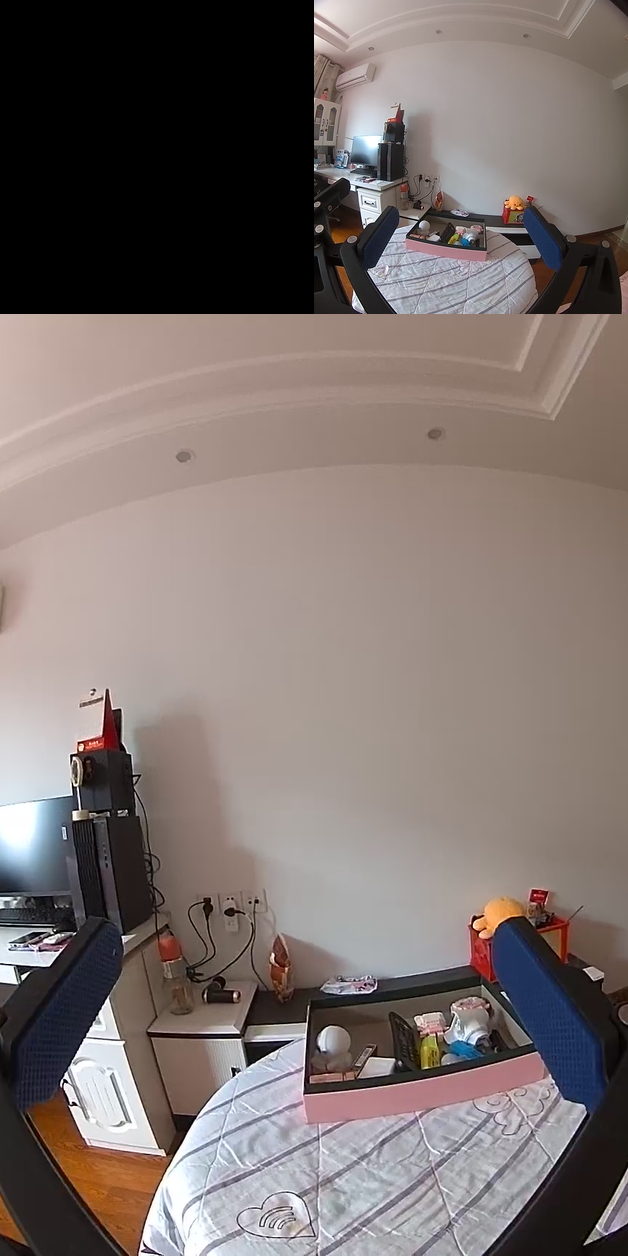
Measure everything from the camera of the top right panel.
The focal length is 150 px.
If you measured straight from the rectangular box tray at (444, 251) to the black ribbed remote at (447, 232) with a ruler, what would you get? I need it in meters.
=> About 0.121 meters.
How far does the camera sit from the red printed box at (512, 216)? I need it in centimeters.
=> About 134.8 centimeters.
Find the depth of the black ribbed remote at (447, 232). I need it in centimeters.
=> About 53.7 centimeters.
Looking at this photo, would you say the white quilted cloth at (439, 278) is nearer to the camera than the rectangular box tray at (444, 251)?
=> Yes.
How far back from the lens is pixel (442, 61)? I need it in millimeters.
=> About 1607 millimeters.
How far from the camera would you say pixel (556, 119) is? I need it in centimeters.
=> About 155.2 centimeters.
